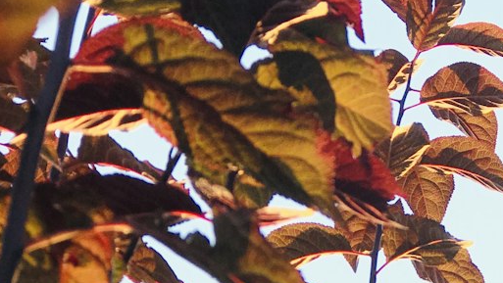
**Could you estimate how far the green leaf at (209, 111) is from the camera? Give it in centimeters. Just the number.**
48.8

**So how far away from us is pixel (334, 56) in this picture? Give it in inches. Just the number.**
20.8

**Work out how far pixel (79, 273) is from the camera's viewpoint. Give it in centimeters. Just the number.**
50.2

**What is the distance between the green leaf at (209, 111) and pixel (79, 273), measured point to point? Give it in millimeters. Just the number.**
59

